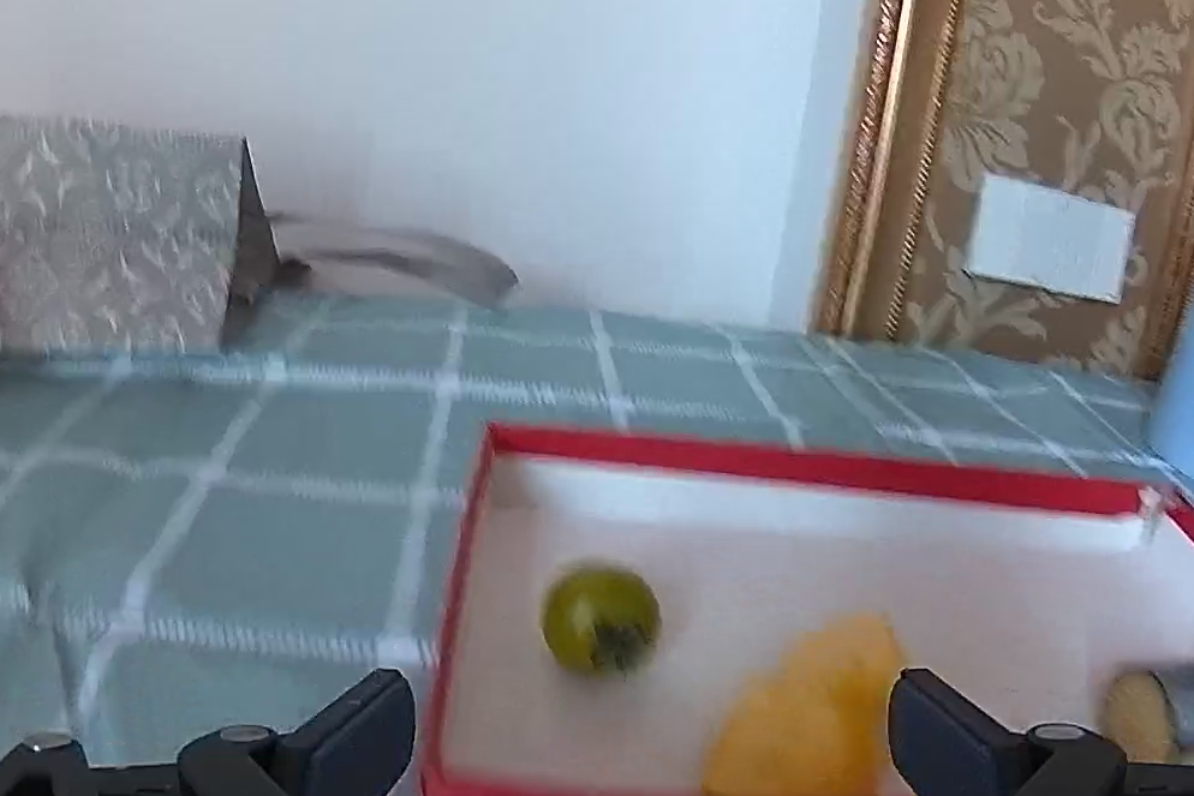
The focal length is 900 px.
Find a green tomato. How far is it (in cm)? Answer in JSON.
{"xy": [600, 614], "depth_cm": 24.7}
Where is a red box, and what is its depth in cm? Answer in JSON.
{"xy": [499, 755], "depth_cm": 22.5}
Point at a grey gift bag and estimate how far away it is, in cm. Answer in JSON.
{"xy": [65, 234], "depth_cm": 39.4}
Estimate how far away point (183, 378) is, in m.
0.41
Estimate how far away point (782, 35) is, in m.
0.70
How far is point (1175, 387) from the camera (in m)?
0.54
